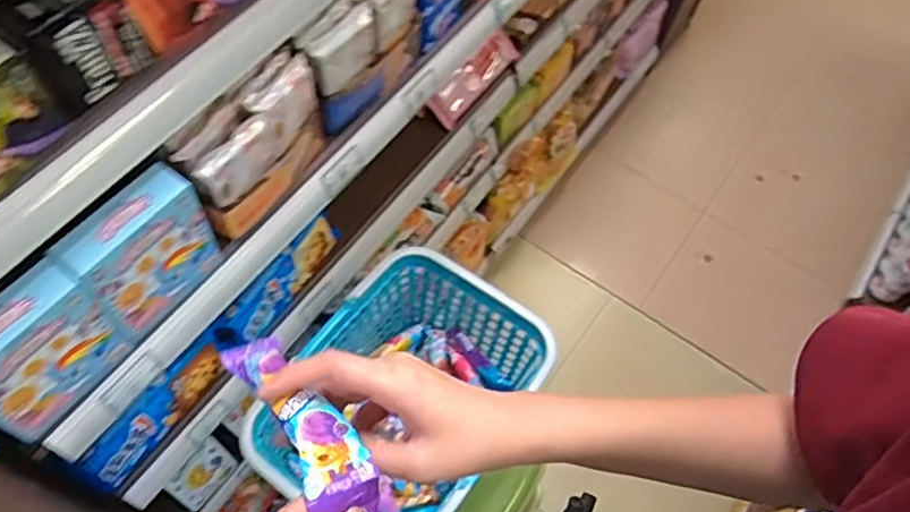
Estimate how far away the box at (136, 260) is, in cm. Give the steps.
Edges: (82, 284), (191, 184)
Real span ~ 13.6 cm
Span in pixels = sqrt((191 - 82)**2 + (284 - 184)**2) = 148 px
Focal length ~ 660 px
Depth = focal length * real span / span in pixels = 660 * 13.6 / 148 = 60.6 cm
